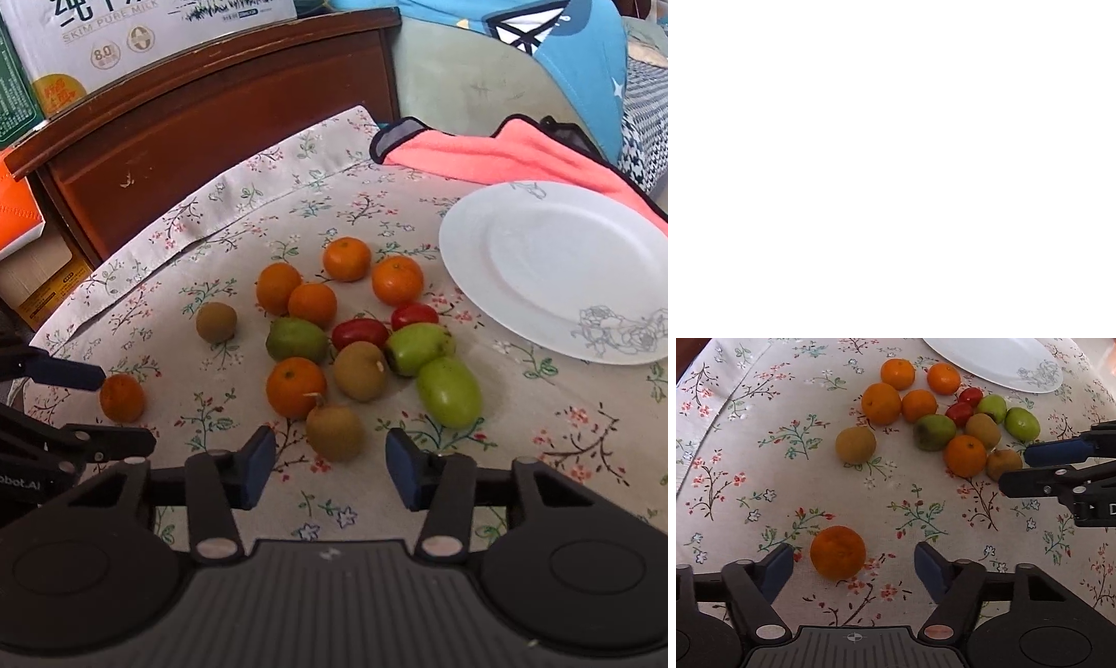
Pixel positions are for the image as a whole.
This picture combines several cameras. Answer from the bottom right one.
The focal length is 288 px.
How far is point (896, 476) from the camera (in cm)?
20.9
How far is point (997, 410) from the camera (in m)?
0.224
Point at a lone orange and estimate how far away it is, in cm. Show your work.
Position in the image: (838, 552)
Opposite edges: (812, 563), (864, 543)
Apparent size = √((864 - 812)² + (563 - 543)²) = 56 px
Actual size ≈ 3.2 cm
Depth = focal length × actual size / apparent size = 288 × 3.2 / 56 = 16.5 cm
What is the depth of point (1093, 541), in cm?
17.9
